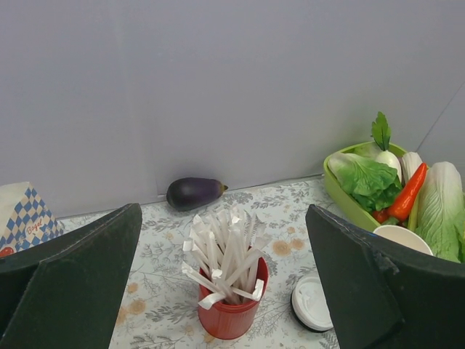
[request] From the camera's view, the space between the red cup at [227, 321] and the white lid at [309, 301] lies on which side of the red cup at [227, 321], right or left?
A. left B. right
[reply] B. right
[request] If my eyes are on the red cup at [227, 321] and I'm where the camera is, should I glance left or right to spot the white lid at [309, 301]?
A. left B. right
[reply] B. right
